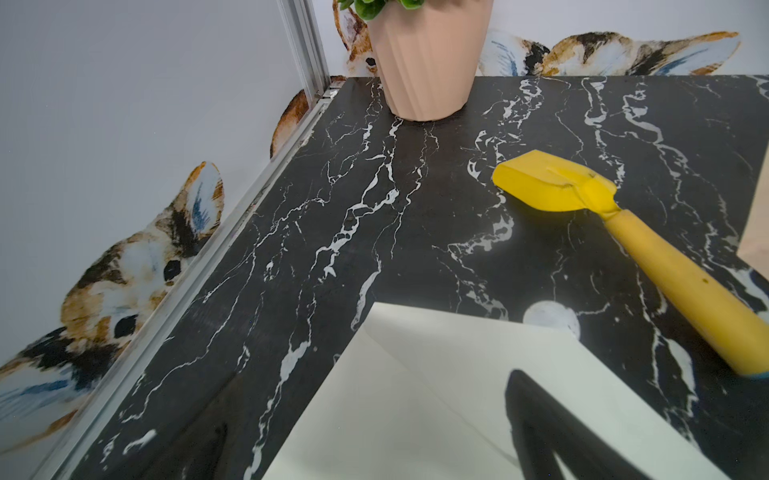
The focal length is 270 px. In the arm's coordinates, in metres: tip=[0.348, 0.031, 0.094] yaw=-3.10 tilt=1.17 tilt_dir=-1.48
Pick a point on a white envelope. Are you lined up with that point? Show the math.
White envelope: pixel (404, 414)
Going straight down, the gripper lands at: (393, 421)
Offset right in the image ~ 0.007 m
Offset up in the image ~ 0.003 m
Image right, in the arm's axes = (cos(yaw), sin(yaw)) = (cos(-3.10), sin(-3.10)) = (-0.999, -0.042)
Image up, in the arm's axes = (-sin(yaw), cos(yaw)) = (0.042, -0.999)
Move = offset right * image right + offset up * image up = 0.007 * (-0.999, -0.042) + 0.003 * (0.042, -0.999) = (-0.007, -0.003) m
Goal = tip + move = (0.348, 0.031) + (-0.007, -0.003) = (0.341, 0.028) m
Length of the move = sqrt((-0.007)**2 + (-0.003)**2) = 0.008 m
Lined up (within 0.02 m)? 0.008 < 0.02, so yes
